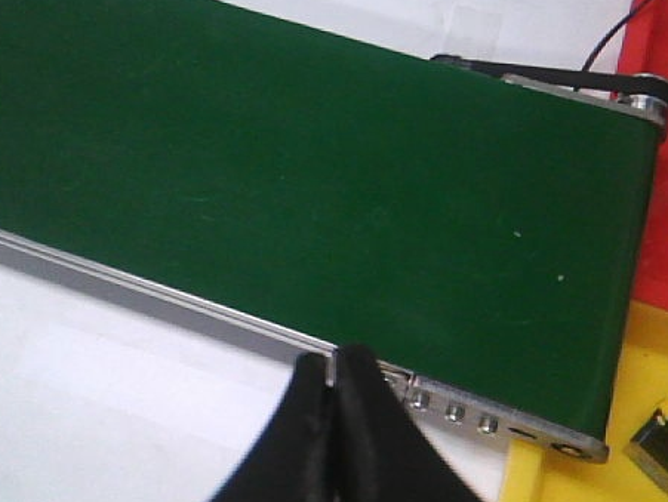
By my estimate, the spot at pixel (473, 416) is 29.8 cm from the camera.
In this image, the depth of the spot at pixel (73, 345) is roughly 37.0 cm.
Between the spot at pixel (101, 242) and the spot at pixel (89, 424), the distance is 9.8 cm.
